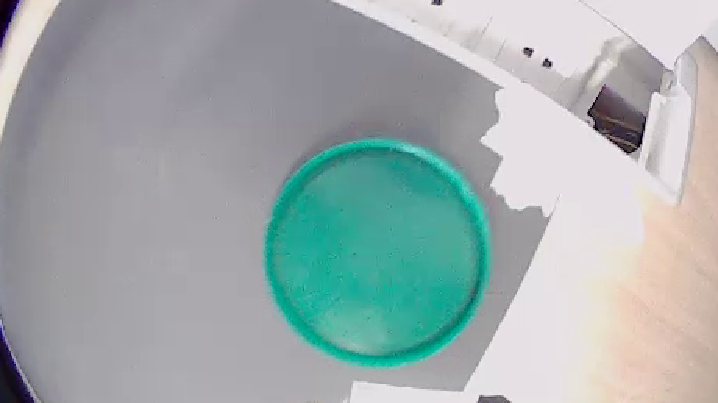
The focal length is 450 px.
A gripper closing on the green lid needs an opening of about 86 mm.
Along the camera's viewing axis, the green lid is 166 mm out.
